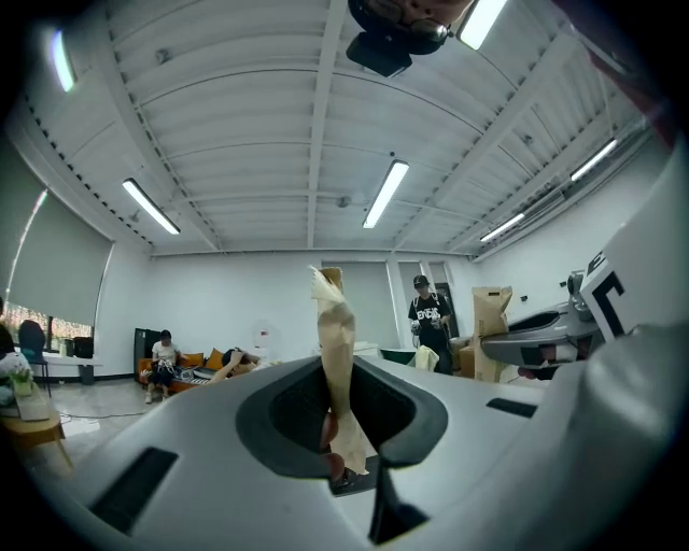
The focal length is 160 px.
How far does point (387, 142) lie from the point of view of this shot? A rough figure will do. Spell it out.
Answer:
five feet
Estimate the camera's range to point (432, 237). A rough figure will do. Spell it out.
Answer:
eleven feet
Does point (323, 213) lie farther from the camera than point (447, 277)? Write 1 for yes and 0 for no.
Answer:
0
